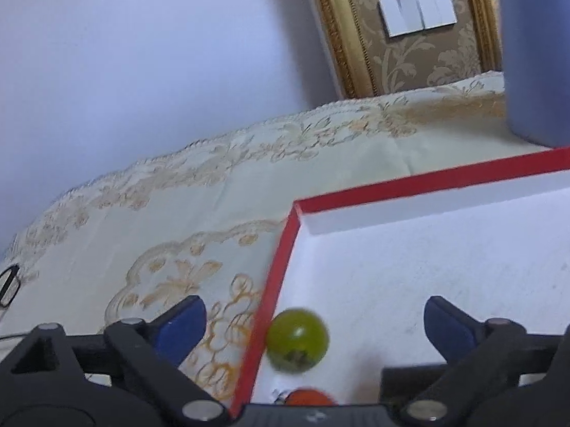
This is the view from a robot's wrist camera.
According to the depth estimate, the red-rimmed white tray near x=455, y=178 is 27.3 centimeters from the camera.
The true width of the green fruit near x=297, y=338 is 3.4 centimeters.
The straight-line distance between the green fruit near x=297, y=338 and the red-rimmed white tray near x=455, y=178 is 16.6 centimeters.
